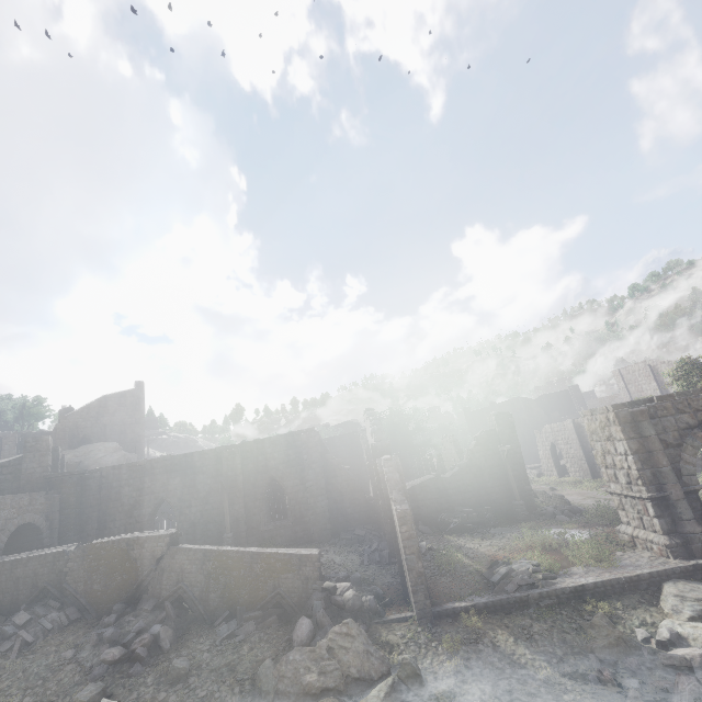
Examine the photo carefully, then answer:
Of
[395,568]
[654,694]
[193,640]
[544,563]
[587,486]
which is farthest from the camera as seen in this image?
[587,486]

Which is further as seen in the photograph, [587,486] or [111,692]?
[587,486]

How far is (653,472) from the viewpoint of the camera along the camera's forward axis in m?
14.6

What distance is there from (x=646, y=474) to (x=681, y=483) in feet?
4.38

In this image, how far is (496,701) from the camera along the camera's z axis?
954cm

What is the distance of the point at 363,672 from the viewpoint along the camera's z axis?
10.4m

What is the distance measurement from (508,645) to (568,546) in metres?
6.99

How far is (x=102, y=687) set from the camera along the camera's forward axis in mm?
10719

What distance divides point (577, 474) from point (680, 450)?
25.5 m

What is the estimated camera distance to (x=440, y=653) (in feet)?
37.0

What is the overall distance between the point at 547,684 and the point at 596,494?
2156 centimetres

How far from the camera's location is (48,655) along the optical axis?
12.2 meters

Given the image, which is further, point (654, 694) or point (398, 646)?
point (398, 646)

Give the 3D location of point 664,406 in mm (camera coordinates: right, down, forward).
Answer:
(13620, 2409, 15266)

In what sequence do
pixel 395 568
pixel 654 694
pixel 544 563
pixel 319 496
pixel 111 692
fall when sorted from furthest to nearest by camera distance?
pixel 319 496, pixel 395 568, pixel 544 563, pixel 111 692, pixel 654 694

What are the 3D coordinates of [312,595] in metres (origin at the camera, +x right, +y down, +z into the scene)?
(-1.53, 9.60, 13.81)

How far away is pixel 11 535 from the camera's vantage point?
20.5m

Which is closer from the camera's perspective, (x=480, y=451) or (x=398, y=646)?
(x=398, y=646)

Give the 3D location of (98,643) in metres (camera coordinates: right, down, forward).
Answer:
(-9.04, 10.45, 12.55)

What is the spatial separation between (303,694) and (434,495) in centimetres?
1599

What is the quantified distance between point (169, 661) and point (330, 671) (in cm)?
584

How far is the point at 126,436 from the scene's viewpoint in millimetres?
53969

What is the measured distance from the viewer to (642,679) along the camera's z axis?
938 centimetres
